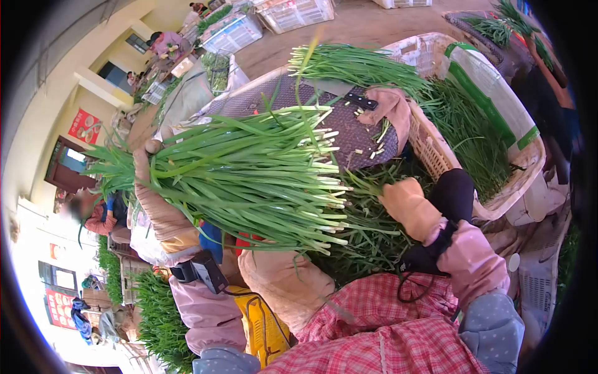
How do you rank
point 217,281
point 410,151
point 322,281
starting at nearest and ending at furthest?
1. point 217,281
2. point 322,281
3. point 410,151

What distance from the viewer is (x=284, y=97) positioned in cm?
60.7

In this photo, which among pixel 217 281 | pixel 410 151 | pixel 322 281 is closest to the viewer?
pixel 217 281

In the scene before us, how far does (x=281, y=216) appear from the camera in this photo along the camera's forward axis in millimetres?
269

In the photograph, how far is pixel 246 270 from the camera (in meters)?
0.418

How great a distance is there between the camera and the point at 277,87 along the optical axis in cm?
63.4

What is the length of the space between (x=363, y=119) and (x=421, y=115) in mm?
177

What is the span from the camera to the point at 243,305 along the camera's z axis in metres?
0.486

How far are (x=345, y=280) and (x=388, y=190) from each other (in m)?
0.273

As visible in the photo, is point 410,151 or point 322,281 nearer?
point 322,281

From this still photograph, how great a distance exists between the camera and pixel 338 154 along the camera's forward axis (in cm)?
46.9

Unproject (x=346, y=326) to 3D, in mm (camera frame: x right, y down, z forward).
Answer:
(102, 274, 280)

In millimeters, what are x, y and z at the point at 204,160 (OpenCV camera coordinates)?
(-103, -26, 207)

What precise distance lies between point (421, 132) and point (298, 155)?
0.452 metres

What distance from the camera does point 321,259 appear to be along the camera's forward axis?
553mm

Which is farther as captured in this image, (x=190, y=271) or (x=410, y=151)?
(x=410, y=151)

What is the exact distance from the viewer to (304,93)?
58.2cm

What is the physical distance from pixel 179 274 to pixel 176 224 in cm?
7.9

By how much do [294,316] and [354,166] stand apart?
0.393 m

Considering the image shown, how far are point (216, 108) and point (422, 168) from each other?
2.926ft

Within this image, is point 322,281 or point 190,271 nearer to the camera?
point 190,271

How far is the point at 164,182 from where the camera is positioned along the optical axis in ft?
0.692

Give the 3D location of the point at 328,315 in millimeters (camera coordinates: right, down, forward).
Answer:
(81, 301, 355)
